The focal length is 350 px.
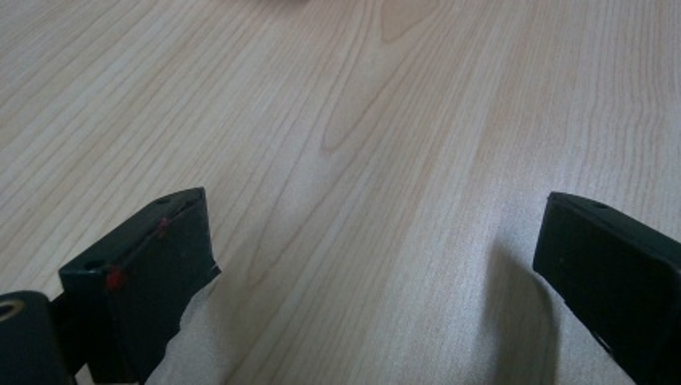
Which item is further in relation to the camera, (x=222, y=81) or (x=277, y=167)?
(x=222, y=81)

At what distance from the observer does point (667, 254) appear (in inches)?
2.27

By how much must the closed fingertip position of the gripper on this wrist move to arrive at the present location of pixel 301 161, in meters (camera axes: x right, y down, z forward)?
(-0.023, -0.017, 0.004)

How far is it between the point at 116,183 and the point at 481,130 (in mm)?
125

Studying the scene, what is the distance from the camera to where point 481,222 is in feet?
0.341

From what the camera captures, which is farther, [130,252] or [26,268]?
[26,268]

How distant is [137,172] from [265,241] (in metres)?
0.053

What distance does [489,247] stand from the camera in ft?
0.329

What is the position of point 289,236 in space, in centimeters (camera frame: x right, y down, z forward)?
(-1.5, 1.3, 10.4)

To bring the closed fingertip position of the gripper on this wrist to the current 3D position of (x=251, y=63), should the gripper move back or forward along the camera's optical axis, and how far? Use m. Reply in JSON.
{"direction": "forward", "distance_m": 0.028}

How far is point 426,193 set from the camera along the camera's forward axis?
0.358 ft

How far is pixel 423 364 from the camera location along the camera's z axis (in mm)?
87

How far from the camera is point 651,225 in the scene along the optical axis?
0.333 ft

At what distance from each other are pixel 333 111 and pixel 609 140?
0.094 meters

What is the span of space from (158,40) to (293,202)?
102 millimetres

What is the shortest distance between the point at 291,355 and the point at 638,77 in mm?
155

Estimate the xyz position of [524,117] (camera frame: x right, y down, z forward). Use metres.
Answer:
(0.065, -0.026, 0.122)

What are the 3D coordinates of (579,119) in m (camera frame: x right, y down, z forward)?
(0.084, -0.025, 0.121)

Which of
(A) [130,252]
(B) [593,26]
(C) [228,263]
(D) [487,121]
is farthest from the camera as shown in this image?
(B) [593,26]

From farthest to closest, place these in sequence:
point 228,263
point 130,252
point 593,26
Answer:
point 593,26 > point 228,263 > point 130,252

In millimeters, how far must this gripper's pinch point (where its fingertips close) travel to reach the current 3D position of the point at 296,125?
41

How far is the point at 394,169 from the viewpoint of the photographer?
0.114 metres

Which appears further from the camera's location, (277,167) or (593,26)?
(593,26)

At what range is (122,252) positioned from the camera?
0.061m

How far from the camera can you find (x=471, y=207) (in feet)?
0.349

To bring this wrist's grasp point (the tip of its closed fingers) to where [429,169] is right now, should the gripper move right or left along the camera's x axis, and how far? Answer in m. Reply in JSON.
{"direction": "right", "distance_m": 0.019}

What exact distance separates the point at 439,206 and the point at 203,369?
0.079 meters
